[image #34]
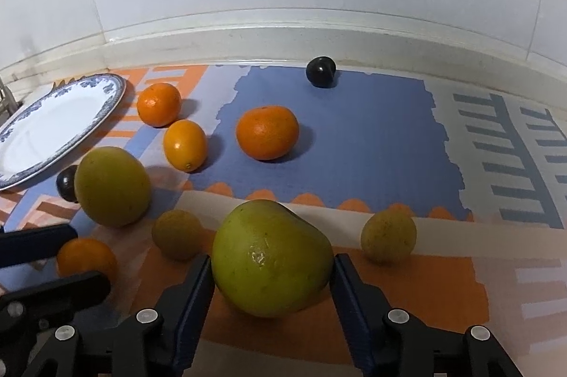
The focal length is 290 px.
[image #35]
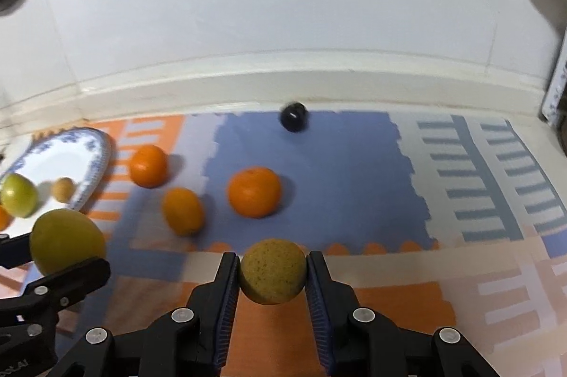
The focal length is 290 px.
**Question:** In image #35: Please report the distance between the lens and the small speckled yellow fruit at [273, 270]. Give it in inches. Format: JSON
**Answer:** {"value_in": 4.1}

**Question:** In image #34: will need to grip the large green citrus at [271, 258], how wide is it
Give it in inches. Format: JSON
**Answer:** {"value_in": 1.9}

